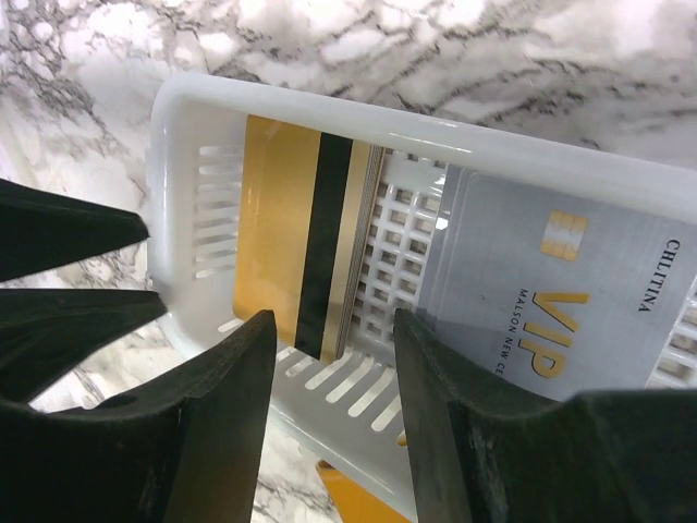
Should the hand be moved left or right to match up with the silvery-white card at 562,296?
right

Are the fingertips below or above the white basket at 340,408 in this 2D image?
above

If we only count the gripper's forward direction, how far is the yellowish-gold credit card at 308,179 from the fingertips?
36 mm

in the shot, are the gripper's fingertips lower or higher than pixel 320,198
lower

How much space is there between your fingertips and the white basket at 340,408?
31 mm

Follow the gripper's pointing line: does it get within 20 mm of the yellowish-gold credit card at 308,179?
no

